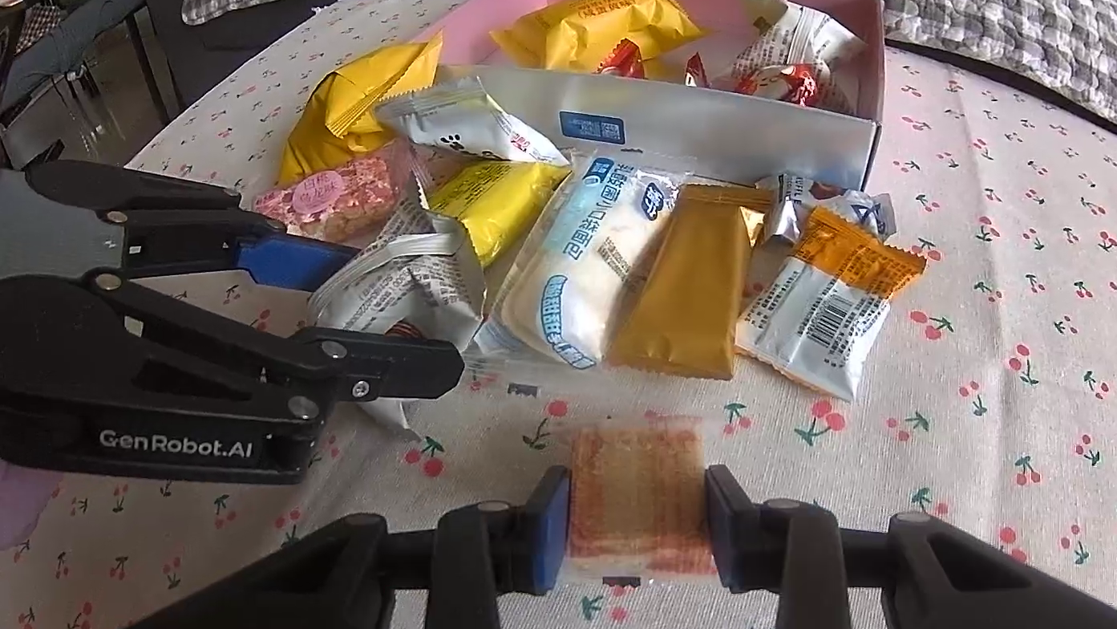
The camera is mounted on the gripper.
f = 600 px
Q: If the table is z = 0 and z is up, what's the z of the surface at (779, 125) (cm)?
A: Relative to the table, the height of the surface at (779, 125) is 3.6 centimetres.
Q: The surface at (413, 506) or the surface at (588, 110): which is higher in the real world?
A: The one that's higher is the surface at (588, 110).
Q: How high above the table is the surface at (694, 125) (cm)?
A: Measured up from the table, the surface at (694, 125) is at 2.8 centimetres.
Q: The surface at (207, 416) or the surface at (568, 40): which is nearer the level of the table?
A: Of the surface at (207, 416) and the surface at (568, 40), the surface at (568, 40) is lower.
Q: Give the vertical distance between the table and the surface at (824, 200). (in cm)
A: The surface at (824, 200) is 1.8 centimetres above the table.
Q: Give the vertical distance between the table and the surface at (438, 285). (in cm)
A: Relative to the table, the height of the surface at (438, 285) is 4.9 centimetres.
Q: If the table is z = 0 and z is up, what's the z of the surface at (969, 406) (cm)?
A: The surface at (969, 406) is 0.0 centimetres above the table.
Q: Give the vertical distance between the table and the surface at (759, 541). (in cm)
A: Relative to the table, the height of the surface at (759, 541) is 6.5 centimetres.
